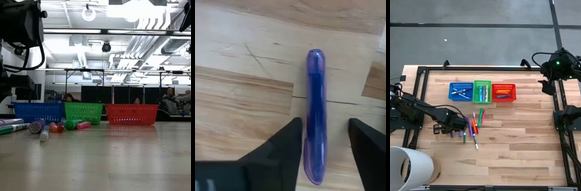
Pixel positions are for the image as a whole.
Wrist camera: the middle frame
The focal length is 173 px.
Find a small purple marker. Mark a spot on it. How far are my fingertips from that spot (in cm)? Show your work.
Where the fingertips would meet: at (328, 127), depth ≈ 11.0 cm
Small purple marker: at (315, 111), depth ≈ 8.9 cm
Forward = object depth - fingertip depth = 8.9 - 11.0 = -2.1 cm
Right of the fingertips ≈ -0.9 cm
Down from the fingertips ≈ -1.2 cm
Straight-line distance = sqrt(forward^2 + right^2 + down^2) = sqrt((-2.1)^2 + (-0.9)^2 + (-1.2)^2) = 2.6 cm
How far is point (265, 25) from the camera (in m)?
0.08
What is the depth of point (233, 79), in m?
0.09
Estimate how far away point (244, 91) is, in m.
0.09
